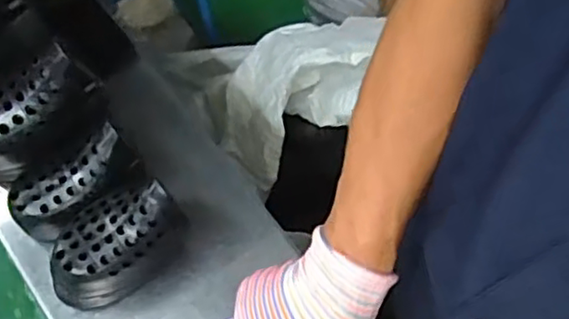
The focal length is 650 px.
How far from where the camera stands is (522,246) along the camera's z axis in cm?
31.6

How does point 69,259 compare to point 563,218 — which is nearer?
point 563,218

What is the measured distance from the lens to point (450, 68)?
0.399 metres

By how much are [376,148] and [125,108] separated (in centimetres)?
35.7

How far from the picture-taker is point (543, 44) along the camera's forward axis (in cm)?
29.9

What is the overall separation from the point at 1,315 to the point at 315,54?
673 millimetres

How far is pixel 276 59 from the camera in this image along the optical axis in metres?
1.127

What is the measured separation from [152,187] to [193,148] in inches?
6.49

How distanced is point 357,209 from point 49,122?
315mm

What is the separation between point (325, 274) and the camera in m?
0.440

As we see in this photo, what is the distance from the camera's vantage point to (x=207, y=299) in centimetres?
61.5

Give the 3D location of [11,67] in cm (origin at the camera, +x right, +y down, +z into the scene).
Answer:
(-26.1, -8.6, 62.9)

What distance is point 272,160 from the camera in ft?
3.738

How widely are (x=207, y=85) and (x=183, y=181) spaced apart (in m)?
0.437

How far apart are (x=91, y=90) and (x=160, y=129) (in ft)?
0.348

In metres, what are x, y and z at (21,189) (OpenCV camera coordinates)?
(-0.244, 0.029, 0.597)

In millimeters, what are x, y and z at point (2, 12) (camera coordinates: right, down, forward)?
(-241, -124, 570)

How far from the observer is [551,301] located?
31.9 cm

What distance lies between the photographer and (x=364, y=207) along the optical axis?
429mm
